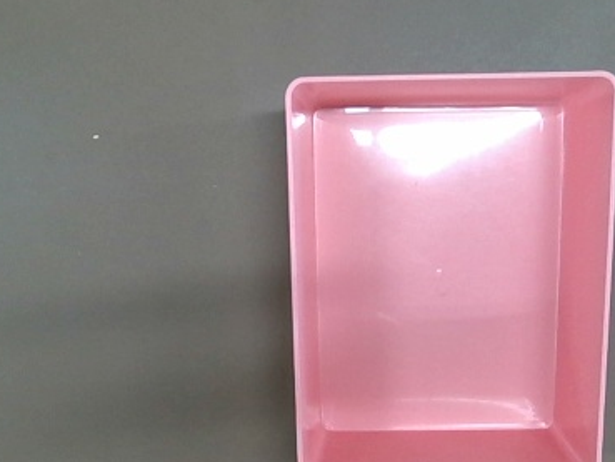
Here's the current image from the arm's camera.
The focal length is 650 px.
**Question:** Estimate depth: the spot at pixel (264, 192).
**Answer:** The spot at pixel (264, 192) sits about 58.4 centimeters away.

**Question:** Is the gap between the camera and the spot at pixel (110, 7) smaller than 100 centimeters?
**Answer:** yes

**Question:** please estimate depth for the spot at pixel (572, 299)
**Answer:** It's roughly 53.9 centimeters from the lens.

